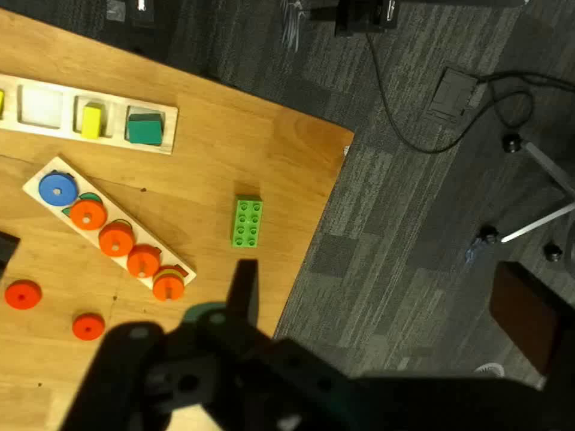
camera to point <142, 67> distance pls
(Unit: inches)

18.3 inches

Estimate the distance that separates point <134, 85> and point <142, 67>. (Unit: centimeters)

2.1 centimeters

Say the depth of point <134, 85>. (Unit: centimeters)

47.0 centimeters

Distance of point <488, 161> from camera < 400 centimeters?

yes

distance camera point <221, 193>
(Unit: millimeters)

544 millimeters

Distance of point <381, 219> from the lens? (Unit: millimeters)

1643 millimeters

